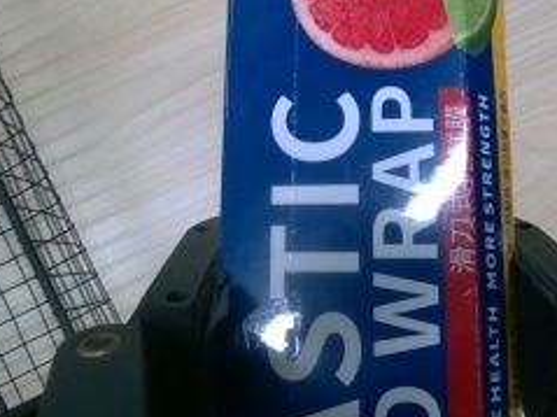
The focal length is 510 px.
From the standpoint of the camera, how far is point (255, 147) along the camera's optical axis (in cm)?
8.8

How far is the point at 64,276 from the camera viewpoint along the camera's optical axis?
276 millimetres

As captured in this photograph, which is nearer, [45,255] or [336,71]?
[336,71]

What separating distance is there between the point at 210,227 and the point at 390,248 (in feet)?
0.115

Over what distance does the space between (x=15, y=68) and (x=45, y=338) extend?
5.79 inches

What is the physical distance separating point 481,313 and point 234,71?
5.8cm

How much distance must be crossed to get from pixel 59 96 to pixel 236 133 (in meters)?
0.231

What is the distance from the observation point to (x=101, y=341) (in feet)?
0.233

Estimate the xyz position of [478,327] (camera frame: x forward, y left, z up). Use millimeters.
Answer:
(78, -32, -19)

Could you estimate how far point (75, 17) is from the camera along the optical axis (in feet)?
0.947

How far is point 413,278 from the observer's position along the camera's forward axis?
0.080m

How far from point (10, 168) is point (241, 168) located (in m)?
0.234

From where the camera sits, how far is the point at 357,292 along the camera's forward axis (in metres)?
0.081

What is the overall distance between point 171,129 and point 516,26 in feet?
0.713

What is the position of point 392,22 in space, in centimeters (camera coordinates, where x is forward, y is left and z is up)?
(8.9, -2.0, 3.3)

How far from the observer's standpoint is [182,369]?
74 millimetres

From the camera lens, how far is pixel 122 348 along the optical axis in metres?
0.069

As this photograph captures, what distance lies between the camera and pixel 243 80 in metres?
0.089

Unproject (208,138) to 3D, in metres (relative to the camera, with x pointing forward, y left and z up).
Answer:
(0.288, 0.039, 0.039)

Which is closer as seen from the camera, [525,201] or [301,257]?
[301,257]

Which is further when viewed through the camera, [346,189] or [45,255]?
[45,255]
